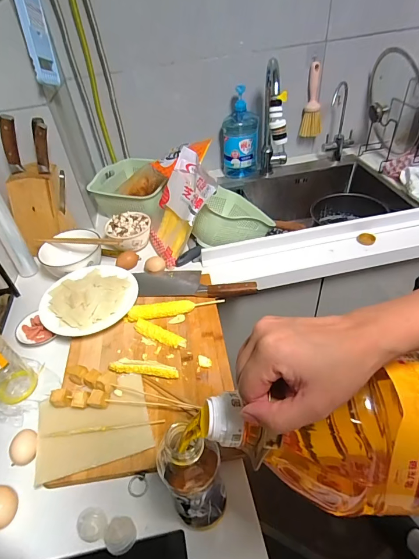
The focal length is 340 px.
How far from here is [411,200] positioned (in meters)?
1.019

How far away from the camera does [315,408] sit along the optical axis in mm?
225

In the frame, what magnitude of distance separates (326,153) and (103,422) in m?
1.130

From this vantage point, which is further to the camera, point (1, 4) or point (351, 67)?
point (351, 67)

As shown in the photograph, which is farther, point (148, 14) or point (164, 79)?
point (164, 79)

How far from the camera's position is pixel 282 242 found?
2.831ft

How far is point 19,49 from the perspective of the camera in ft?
2.259

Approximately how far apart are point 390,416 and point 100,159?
1074 millimetres

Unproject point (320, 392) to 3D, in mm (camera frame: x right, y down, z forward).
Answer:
(73, 76, 226)

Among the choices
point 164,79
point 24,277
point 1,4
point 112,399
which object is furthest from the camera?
point 164,79

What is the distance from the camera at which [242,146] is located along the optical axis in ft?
3.657

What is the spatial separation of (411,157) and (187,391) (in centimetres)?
98.8

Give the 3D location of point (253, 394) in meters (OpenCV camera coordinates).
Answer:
(0.031, 0.083, 0.243)

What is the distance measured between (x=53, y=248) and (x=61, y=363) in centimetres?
33.4

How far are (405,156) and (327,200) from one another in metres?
0.246

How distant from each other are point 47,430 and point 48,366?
150 mm

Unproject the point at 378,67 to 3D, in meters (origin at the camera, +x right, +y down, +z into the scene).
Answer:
(0.491, -0.616, 1.031)

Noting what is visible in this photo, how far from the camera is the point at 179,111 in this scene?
4.383ft

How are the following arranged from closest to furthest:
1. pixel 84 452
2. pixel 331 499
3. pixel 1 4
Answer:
pixel 331 499, pixel 84 452, pixel 1 4

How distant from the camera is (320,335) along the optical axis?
0.241 meters

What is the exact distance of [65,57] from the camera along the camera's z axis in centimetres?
92.5

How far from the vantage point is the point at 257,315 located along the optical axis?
973 millimetres

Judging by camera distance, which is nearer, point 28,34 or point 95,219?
point 28,34
